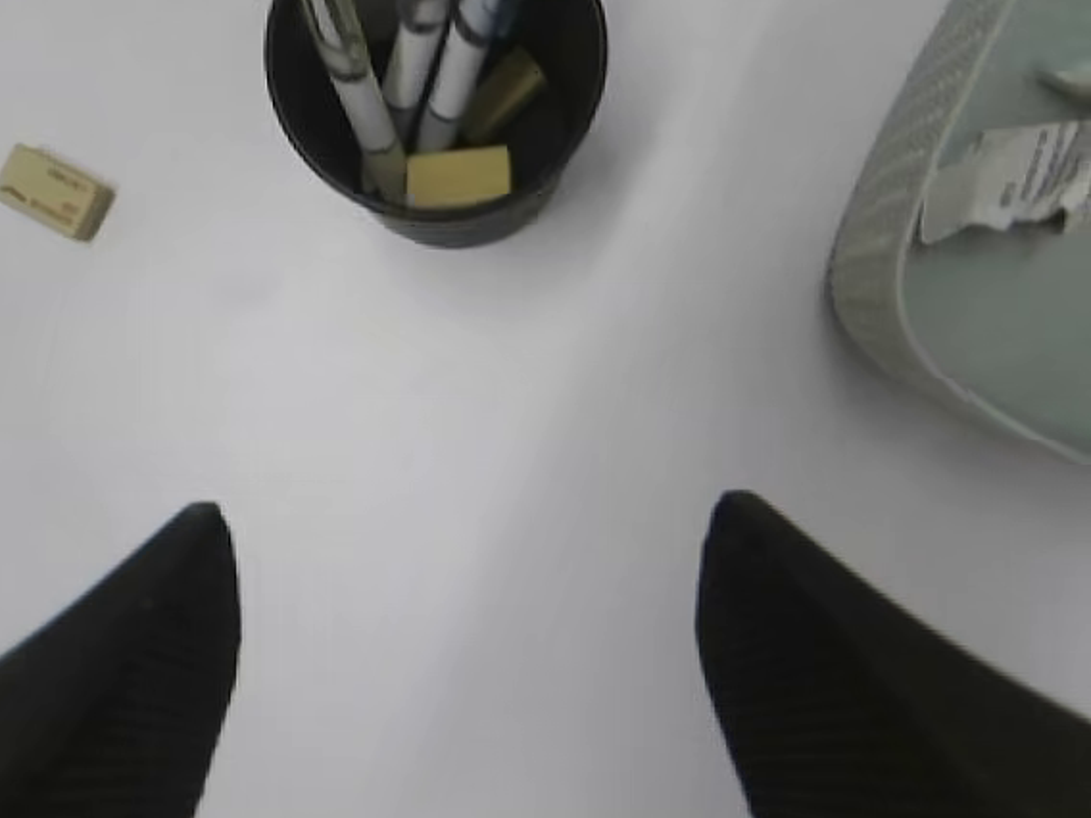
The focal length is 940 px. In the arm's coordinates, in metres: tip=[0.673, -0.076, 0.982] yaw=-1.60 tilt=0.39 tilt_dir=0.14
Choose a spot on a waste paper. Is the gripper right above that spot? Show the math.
Waste paper: at (1011, 169)
Where the gripper would land: (501, 422)
Gap right in the picture ≈ 0.155 m
Gap up in the picture ≈ 0.080 m
Picture right, in the arm's axes = (cos(yaw), sin(yaw)) = (cos(-1.60), sin(-1.60)) = (-0.029, -1.000)
Picture up, in the arm's axes = (-sin(yaw), cos(yaw)) = (1.000, -0.029)
Move = gap right · picture right + gap up · picture up = 0.155 · (-0.029, -1.000) + 0.080 · (1.000, -0.029) = (0.076, -0.157) m
New position = tip + move = (0.673, -0.076) + (0.076, -0.157) = (0.749, -0.233) m
Length of the move = √(0.076² + (-0.157)²) = 0.174 m
Lined up (within 0.02 m)? 0.174 ≥ 0.02, so no
